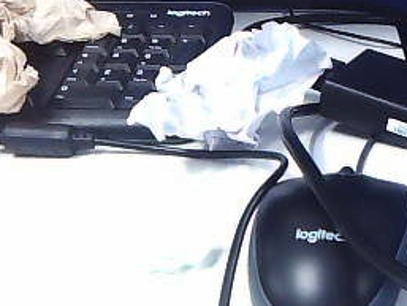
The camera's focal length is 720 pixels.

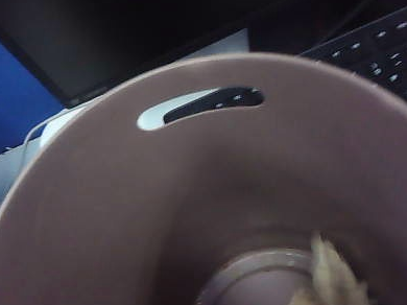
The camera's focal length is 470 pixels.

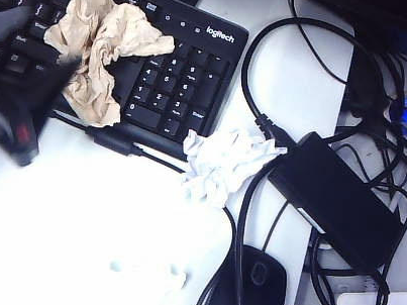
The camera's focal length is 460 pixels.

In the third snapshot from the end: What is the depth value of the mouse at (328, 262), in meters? about 0.238 m
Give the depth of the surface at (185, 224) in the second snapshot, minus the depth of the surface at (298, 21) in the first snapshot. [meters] -0.235 m
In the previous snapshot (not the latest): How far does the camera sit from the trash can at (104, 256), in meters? about 0.285 m
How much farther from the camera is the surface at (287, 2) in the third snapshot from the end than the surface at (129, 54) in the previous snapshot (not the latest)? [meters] 0.258 m
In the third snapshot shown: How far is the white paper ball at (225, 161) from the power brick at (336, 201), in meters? about 0.114 m
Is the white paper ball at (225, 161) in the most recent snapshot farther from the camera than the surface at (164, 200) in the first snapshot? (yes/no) yes
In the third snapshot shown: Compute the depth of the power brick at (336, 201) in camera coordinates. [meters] about 0.436 m
